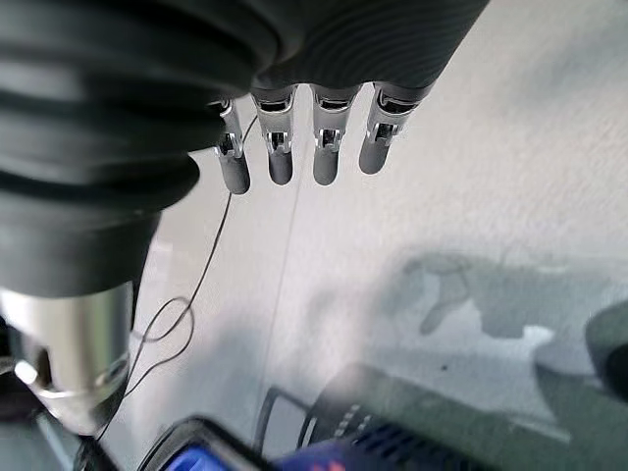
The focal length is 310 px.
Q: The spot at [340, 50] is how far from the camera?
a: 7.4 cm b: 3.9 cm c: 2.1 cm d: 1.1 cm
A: a
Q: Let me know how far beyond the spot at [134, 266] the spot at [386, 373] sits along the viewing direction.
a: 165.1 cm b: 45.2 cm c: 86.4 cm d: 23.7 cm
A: b
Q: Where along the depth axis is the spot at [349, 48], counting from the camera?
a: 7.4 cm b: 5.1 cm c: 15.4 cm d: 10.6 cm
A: a
